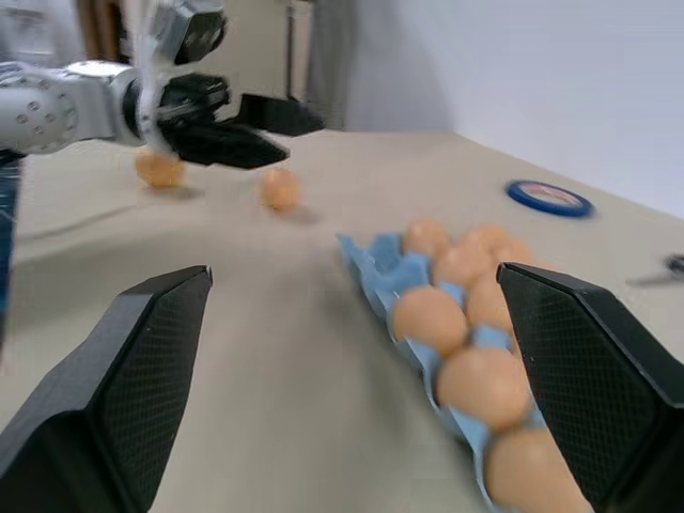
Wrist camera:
**So how much further back is the point at column 488, row 322 than the point at column 460, row 357, then, in inches?**
1.4 in

**does the camera sit more than 3.8 in from the point at column 559, row 420**
No

**Using depth, how far is the point at column 477, row 242 from the point at column 397, row 259, in inches?**
2.6 in

**Give me the range from the camera to the point at column 462, row 294. Give it in inches.**
11.4 in

